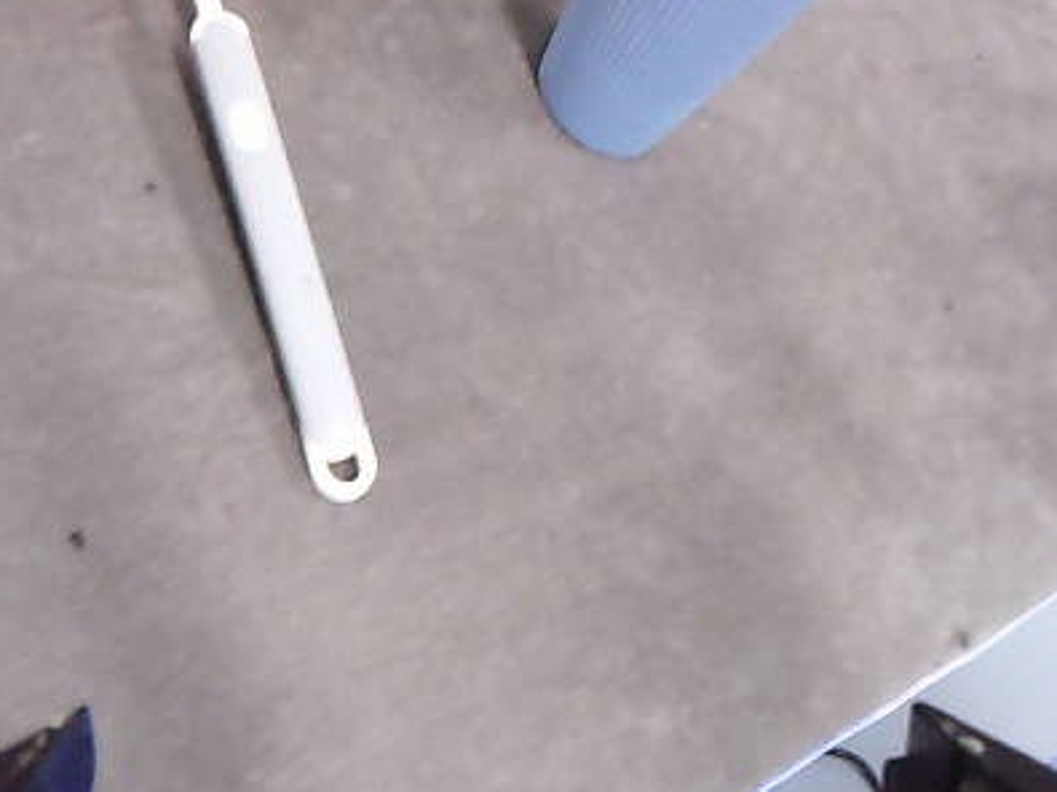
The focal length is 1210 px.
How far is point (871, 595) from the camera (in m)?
0.442
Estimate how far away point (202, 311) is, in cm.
36.2
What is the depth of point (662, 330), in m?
0.448
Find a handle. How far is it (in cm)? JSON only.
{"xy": [338, 450], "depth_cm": 35.5}
